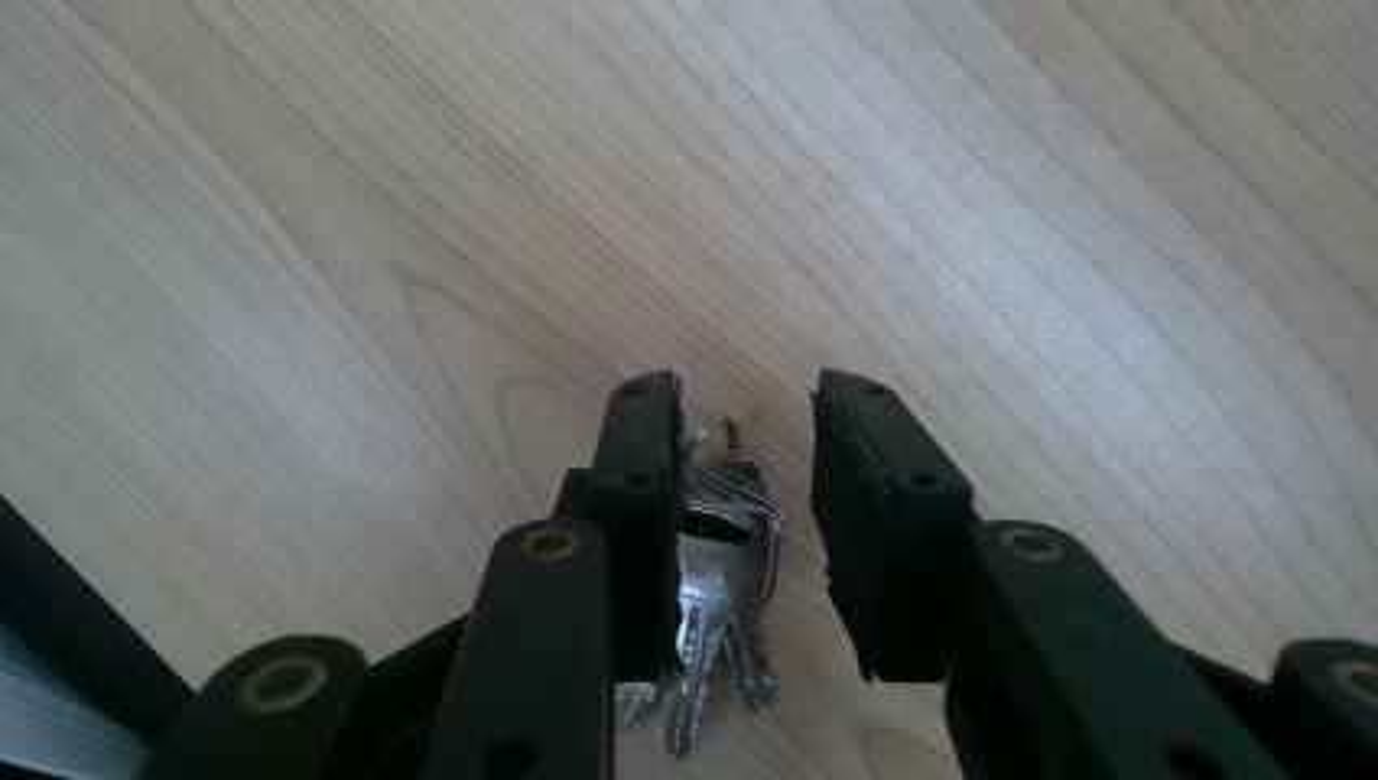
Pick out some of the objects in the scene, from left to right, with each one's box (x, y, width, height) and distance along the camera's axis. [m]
- silver metal key: [666, 514, 104, 243]; 0.128 m
- silver metal key: [725, 608, 55, 107]; 0.135 m

